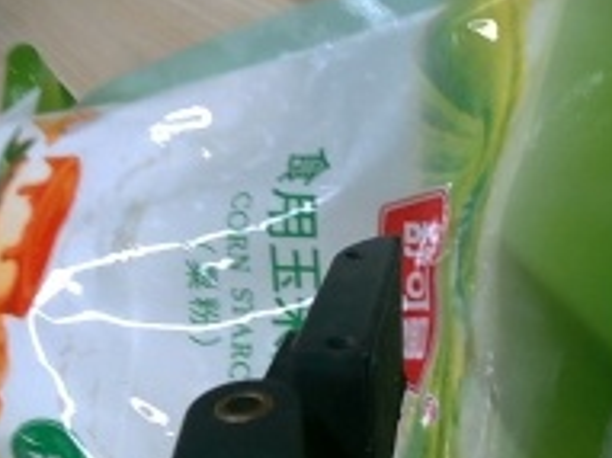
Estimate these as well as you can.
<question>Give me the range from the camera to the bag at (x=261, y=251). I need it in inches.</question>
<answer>Estimated at 5.6 inches.</answer>
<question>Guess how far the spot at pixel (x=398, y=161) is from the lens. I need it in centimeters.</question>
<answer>13.4 centimeters or so.</answer>
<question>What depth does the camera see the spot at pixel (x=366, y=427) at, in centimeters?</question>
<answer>The camera is 7.5 centimeters from the spot at pixel (x=366, y=427).</answer>
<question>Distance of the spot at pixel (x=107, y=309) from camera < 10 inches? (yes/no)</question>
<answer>yes</answer>
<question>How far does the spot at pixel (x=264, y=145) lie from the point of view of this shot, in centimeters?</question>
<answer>I'd estimate 15.7 centimeters.</answer>
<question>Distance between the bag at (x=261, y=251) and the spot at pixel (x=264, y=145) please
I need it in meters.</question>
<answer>roughly 0.026 meters</answer>
